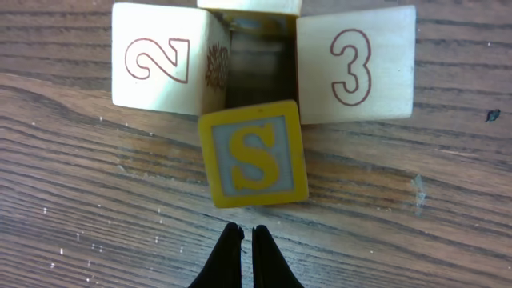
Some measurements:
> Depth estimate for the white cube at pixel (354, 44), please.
Approx. 6.9 centimeters.
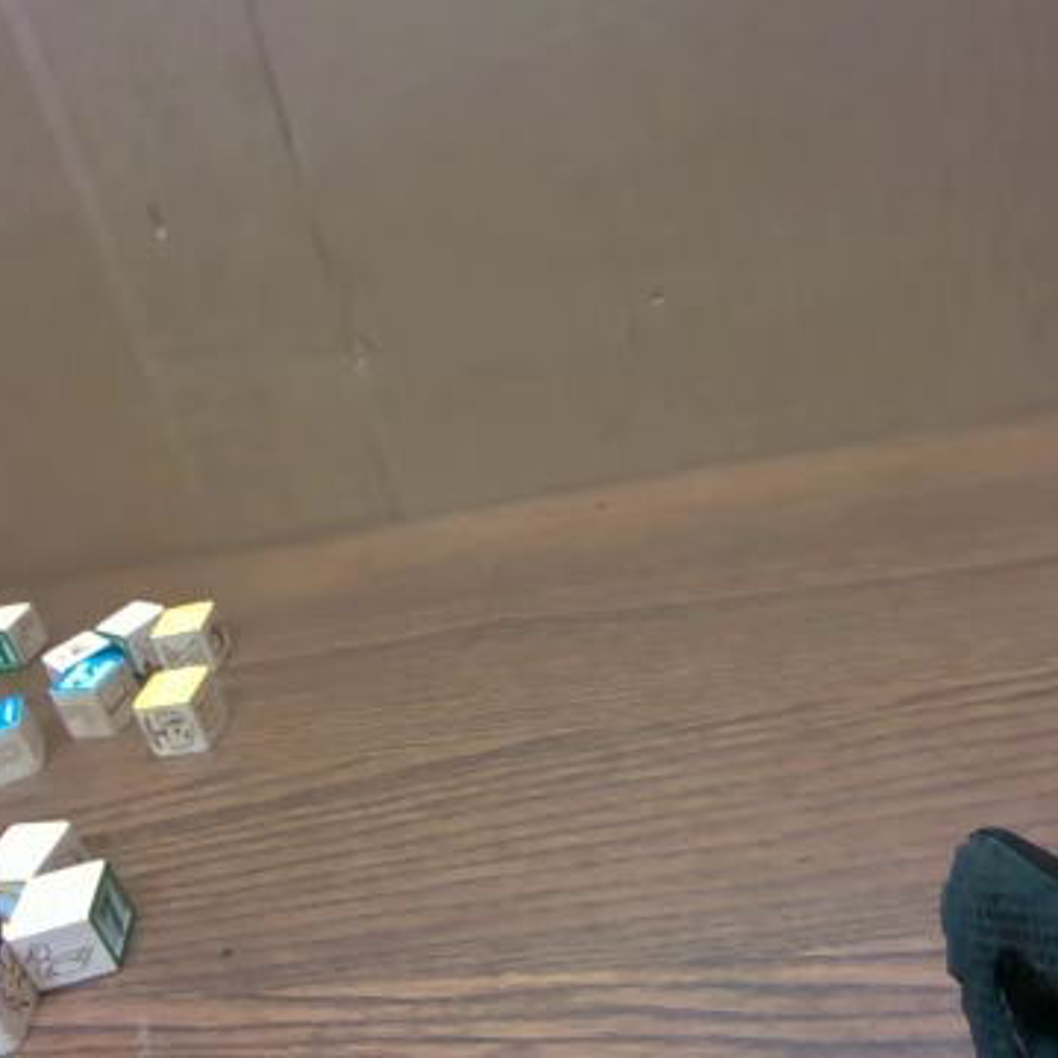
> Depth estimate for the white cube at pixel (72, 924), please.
Approx. 33.4 centimeters.
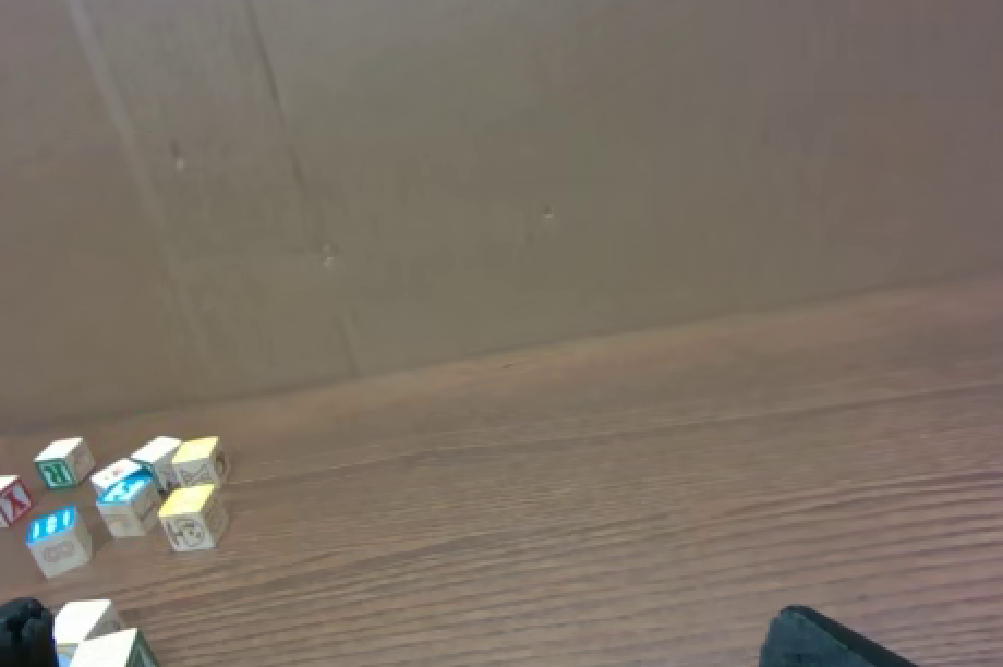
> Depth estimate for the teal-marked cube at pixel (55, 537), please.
Approx. 46.5 centimeters.
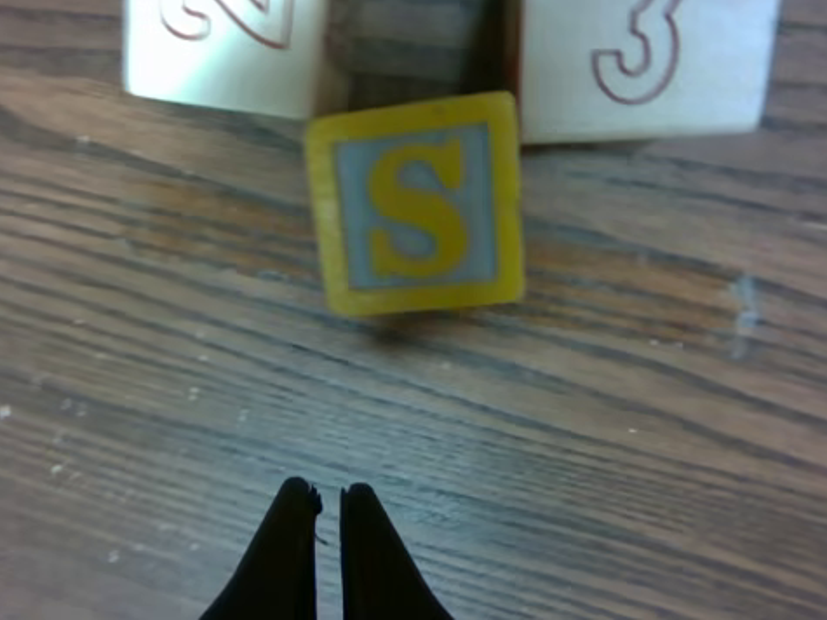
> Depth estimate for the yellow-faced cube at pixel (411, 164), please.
Approx. 8.1 centimeters.
